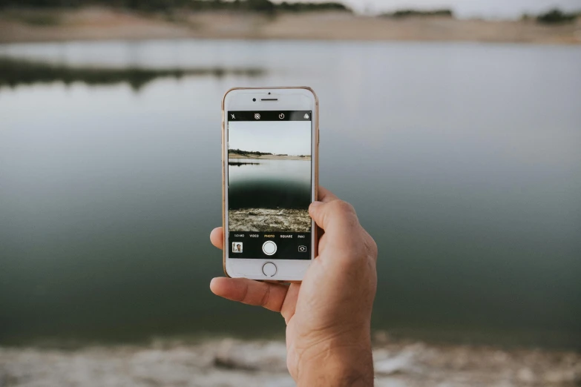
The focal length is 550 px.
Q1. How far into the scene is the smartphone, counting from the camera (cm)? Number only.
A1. 39.5

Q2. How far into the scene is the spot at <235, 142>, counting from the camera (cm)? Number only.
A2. 40.0

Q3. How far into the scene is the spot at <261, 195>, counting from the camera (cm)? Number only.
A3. 39.8

